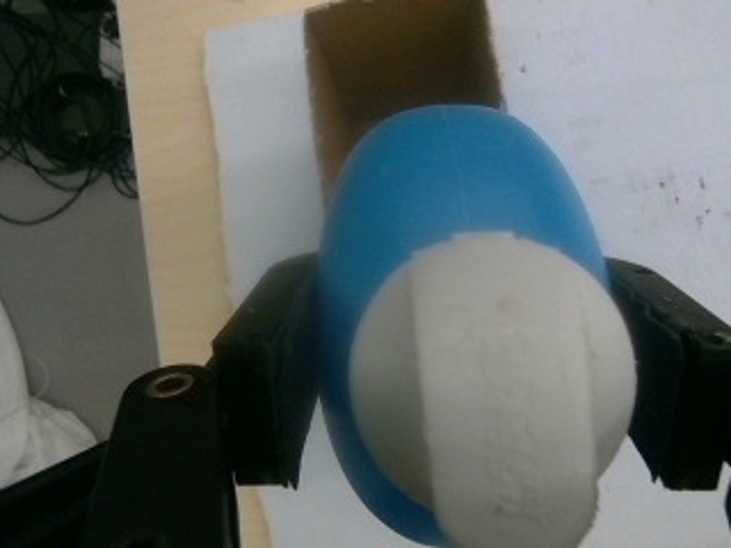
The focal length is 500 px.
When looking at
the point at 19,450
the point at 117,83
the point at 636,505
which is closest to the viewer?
the point at 636,505

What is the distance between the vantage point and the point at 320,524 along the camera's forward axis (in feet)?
1.351

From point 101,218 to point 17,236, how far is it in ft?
0.752

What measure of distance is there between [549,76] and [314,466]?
38.2cm

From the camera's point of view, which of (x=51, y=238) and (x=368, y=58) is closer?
(x=368, y=58)

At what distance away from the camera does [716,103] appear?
381mm

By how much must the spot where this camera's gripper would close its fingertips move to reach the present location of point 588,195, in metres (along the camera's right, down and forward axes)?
(0.164, -0.073, 0.281)

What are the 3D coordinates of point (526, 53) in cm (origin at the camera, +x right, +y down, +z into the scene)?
(13.7, -18.8, 41.0)

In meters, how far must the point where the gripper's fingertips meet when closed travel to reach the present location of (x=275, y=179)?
0.361

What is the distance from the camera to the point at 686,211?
379 millimetres

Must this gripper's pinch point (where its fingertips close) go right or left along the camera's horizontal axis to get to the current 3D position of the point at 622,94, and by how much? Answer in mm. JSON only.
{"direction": "right", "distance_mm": 195}

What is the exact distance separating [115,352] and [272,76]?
987 millimetres

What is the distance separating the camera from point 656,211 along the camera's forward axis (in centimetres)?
38.3

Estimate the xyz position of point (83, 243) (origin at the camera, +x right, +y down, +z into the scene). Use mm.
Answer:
(-679, -75, 1260)

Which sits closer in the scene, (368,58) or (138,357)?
(368,58)

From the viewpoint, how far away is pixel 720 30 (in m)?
0.384

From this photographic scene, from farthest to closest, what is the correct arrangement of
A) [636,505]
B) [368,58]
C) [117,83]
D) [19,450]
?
1. [117,83]
2. [19,450]
3. [636,505]
4. [368,58]

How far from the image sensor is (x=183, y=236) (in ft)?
1.550

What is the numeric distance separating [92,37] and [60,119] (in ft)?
0.711

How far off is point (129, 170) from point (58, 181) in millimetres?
194

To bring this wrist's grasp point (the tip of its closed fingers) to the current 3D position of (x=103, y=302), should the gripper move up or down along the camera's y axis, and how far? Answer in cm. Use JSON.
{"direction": "down", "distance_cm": 6.1}

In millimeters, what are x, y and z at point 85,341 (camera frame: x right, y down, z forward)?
(-661, 160, 1236)

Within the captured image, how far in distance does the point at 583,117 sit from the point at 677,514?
328mm

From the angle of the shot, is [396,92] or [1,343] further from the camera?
[1,343]

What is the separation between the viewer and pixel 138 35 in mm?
490

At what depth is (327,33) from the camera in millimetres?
293

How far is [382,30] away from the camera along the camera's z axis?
0.299 meters
